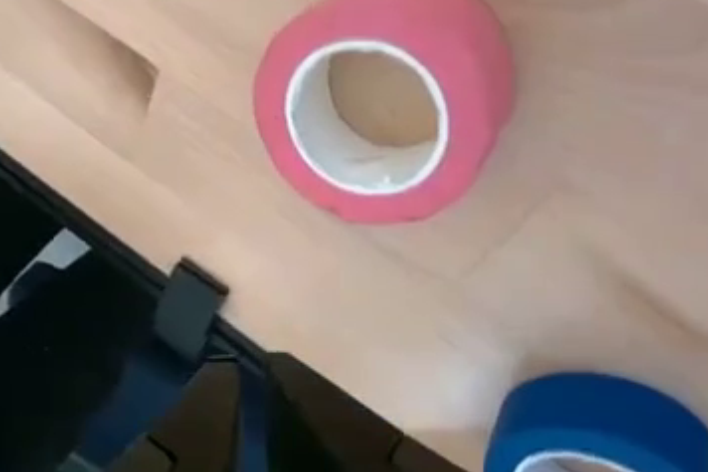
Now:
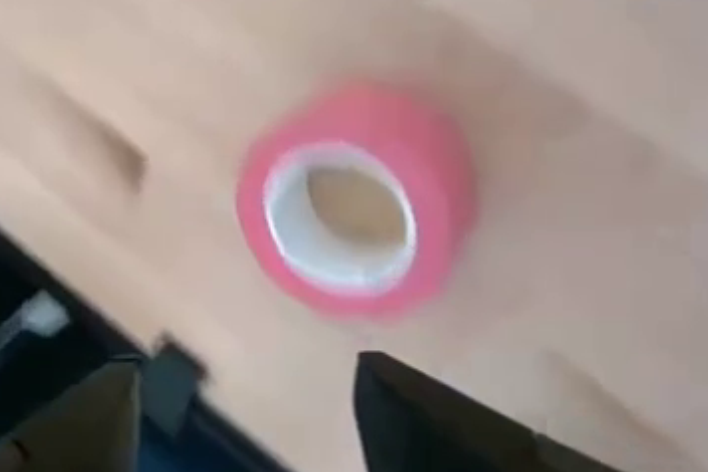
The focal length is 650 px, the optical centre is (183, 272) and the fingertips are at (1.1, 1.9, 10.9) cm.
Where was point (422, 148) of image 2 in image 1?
[455, 32]
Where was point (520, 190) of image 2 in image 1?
[561, 73]
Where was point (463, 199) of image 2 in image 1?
[499, 86]
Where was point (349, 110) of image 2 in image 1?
out of view
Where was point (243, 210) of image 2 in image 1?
[262, 117]
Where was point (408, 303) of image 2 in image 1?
[441, 204]
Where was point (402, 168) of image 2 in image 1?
[433, 55]
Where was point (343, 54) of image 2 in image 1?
out of view
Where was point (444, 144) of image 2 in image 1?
[478, 25]
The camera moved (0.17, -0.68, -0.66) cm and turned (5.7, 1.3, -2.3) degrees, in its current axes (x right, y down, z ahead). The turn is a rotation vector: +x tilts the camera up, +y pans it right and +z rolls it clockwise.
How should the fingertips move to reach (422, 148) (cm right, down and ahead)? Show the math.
In image 1: (455, 32)
Lens distortion: small
Corrected for the turn = (455, 32) rotated by (-5.7, -1.3, 2.3) degrees = (438, 115)
Disparity in y = 115 - 148 = -33 px
Pixels from centre = 115 - 272 = -157 px
Depth = (focal length · move down - pixels from centre · move ahead) / disparity = (650 · (-0.68) - (-157) · (-0.66)) / (-33) = (-442 - 103.62) / (-33) = -545.62 / (-33) = 16.5 cm
Right of the camera = (x - centre x) · depth / focal length = (422 - 183) · 16.5 / 650 = 6.1 cm
Down from the camera = (y - centre y) · depth / focal length = (148 - 272) · 16.5 / 650 = -3.1 cm
From the fingertips = (right, down, depth) - fingertips = (6.1, -3.1, 16.5) - (1.1, 1.9, 10.9) = (5.0, -5.0, 5.6) cm
Would closing now pinch that exact spot? no
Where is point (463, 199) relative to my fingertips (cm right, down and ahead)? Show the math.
In image 1: (499, 86)
Lens distortion: small
Corrected for the turn = (499, 86) rotated by (-5.7, -1.3, 2.3) degrees = (480, 168)
Disparity in y = 168 - 199 = -31 px
Pixels from centre = 168 - 272 = -104 px
Depth = (focal length · move down - pixels from centre · move ahead) / disparity = (650 · (-0.68) - (-104) · (-0.66)) / (-31) = (-442 - 68.64) / (-31) = -510.64 / (-31) = 16.5 cm
Right of the camera = (x - centre x) · depth / focal length = (463 - 183) · 16.5 / 650 = 7.1 cm
Down from the camera = (y - centre y) · depth / focal length = (199 - 272) · 16.5 / 650 = -1.9 cm
From the fingertips = (right, down, depth) - fingertips = (7.1, -1.9, 16.5) - (1.1, 1.9, 10.9) = (6.0, -3.8, 5.6) cm
Would closing now pinch that exact spot? no
